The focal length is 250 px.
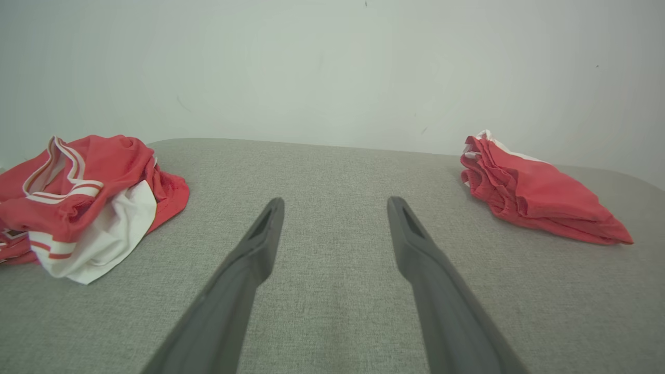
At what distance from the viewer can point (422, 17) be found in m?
0.50

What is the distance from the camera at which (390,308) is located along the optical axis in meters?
0.20

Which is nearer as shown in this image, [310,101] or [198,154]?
[198,154]

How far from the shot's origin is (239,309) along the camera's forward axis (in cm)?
6.8

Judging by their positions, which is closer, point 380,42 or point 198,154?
point 198,154

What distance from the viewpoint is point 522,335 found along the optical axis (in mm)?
187

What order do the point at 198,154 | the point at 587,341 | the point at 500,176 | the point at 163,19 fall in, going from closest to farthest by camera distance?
1. the point at 587,341
2. the point at 500,176
3. the point at 198,154
4. the point at 163,19

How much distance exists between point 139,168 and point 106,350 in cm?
18.8

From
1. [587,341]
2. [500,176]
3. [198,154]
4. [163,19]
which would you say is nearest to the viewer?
[587,341]

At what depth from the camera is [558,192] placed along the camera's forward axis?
27.9cm

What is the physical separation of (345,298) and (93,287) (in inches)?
7.90

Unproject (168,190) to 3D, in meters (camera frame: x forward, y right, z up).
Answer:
(0.287, -0.190, 0.009)

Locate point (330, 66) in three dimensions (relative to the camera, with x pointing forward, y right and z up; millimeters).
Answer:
(542, -4, 287)

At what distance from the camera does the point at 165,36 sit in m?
0.50

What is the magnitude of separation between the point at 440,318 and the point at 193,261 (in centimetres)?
21.2

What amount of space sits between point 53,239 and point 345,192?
0.26 meters

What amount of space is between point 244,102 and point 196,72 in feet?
0.38

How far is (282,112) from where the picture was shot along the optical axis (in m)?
0.59

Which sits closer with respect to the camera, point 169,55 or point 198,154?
point 198,154

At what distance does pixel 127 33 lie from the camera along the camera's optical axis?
496 mm

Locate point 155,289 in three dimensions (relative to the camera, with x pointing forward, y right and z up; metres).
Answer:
(0.192, -0.139, -0.071)

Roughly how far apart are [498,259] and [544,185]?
12.4cm

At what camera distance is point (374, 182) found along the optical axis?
0.34m
